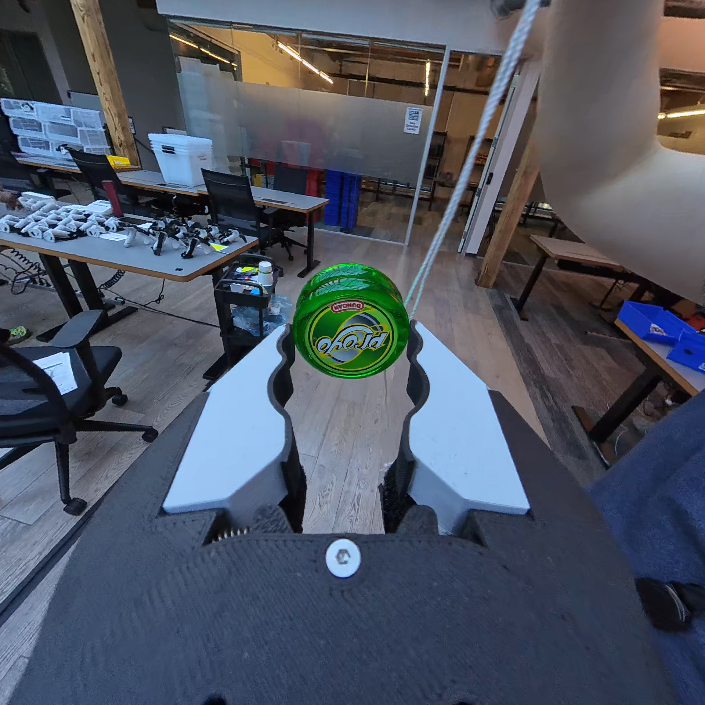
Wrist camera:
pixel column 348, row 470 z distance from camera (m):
1.51
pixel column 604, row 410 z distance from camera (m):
2.13
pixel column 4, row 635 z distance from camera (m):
0.92
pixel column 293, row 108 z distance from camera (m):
4.26
